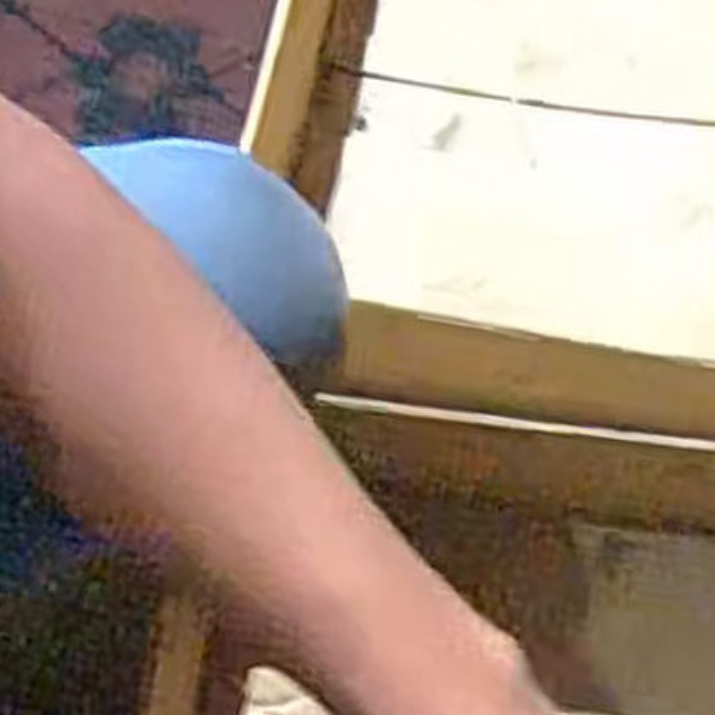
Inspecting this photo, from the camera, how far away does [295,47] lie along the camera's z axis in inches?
39.20

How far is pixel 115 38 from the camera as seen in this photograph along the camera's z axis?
1.044m

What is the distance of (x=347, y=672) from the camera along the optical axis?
39.1 centimetres

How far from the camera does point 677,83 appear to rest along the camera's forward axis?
0.896 metres

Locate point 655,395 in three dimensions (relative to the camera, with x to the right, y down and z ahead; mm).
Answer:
(151, 18, 686)

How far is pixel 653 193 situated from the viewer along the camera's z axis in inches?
34.84

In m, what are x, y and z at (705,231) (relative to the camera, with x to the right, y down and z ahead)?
(0.229, -0.084, 0.875)

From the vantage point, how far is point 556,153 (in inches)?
35.40

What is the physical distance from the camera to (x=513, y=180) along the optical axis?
0.897 m

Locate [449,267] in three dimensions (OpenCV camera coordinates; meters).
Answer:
(0.061, -0.061, 0.885)

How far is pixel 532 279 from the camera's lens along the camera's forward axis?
0.881 metres

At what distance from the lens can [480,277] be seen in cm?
88.4
